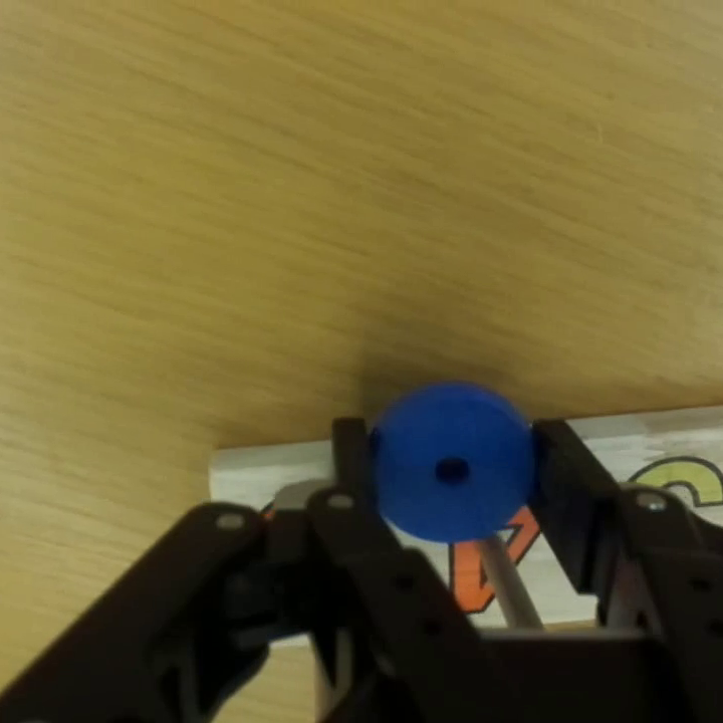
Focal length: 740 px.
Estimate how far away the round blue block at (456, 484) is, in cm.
16.6
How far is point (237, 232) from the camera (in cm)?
16.3
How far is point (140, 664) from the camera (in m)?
0.088
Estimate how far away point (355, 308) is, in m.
0.171
